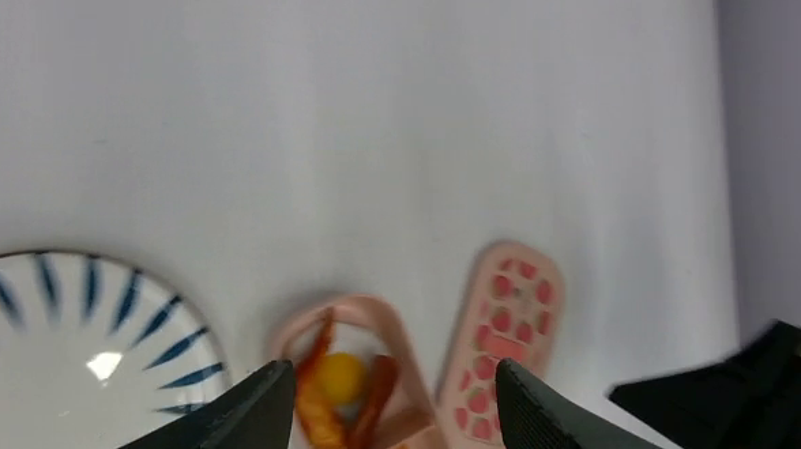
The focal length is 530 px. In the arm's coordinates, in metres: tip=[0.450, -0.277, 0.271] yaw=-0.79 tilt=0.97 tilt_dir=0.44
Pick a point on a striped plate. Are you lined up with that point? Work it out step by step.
Striped plate: pixel (75, 355)
Where the gripper would land, going straight down: (236, 337)
Error right in the image ≈ -0.099 m
Error up in the image ≈ -0.009 m
Image right, in the arm's axes = (cos(yaw), sin(yaw)) = (cos(-0.79), sin(-0.79)) = (0.704, -0.710)
Image up, in the arm's axes = (-sin(yaw), cos(yaw)) = (0.710, 0.704)
Move = error right · image right + error up · image up = -0.099 · (0.704, -0.710) + (-0.009) · (0.710, 0.704) = (-0.076, 0.064) m
Goal = tip + move = (0.450, -0.277) + (-0.076, 0.064) = (0.374, -0.213) m
Distance to move = √((-0.076)² + 0.064²) = 0.099 m
Lined up (within 0.02 m)? 0.099 ≥ 0.02, so no
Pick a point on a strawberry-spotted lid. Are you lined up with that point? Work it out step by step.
Strawberry-spotted lid: pixel (514, 298)
Where the gripper would land, going straight down: (236, 337)
Error right in the image ≈ 0.238 m
Error up in the image ≈ 0.030 m
Image right, in the arm's axes = (cos(yaw), sin(yaw)) = (cos(-0.79), sin(-0.79)) = (0.704, -0.710)
Image up, in the arm's axes = (-sin(yaw), cos(yaw)) = (0.710, 0.704)
Move = error right · image right + error up · image up = 0.238 · (0.704, -0.710) + 0.030 · (0.710, 0.704) = (0.189, -0.148) m
Goal = tip + move = (0.450, -0.277) + (0.189, -0.148) = (0.639, -0.425) m
Distance to move = √(0.189² + (-0.148)²) = 0.240 m
Lined up (within 0.02 m)? 0.240 ≥ 0.02, so no
